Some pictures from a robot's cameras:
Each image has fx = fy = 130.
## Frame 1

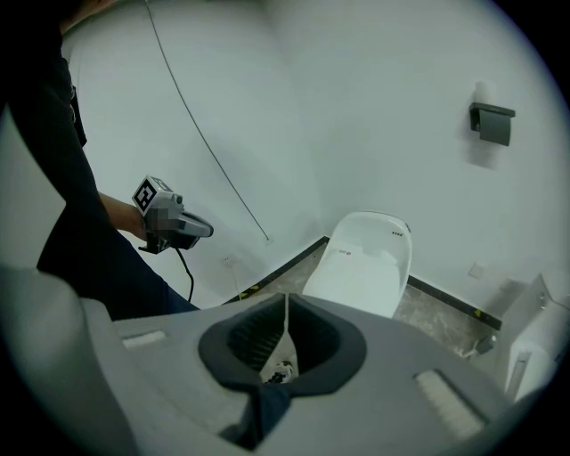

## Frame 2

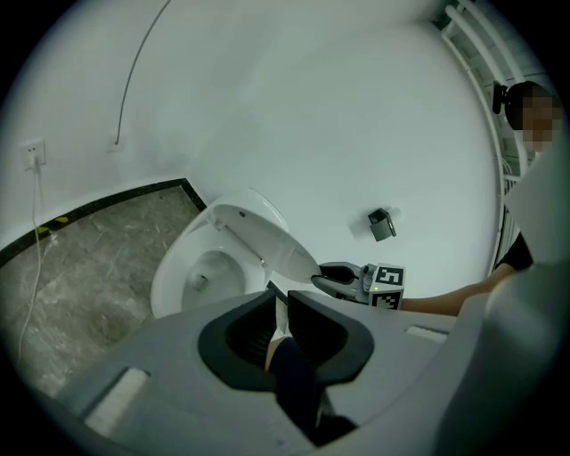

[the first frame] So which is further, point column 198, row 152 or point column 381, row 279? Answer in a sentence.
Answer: Point column 198, row 152 is further away.
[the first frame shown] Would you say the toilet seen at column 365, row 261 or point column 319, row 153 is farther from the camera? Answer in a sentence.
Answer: Point column 319, row 153 sits farther back.
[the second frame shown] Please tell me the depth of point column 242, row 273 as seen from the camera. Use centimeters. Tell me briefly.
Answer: About 51.5 cm.
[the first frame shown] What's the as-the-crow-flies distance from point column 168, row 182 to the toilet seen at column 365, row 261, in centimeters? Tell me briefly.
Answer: Around 112.4 cm.
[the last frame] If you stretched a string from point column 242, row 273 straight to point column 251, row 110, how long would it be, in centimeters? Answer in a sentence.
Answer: They're about 93.1 cm apart.
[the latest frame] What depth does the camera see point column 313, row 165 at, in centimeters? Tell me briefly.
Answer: 76.0 cm or so.
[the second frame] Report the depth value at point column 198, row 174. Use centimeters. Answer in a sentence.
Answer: The depth is 89.7 cm.
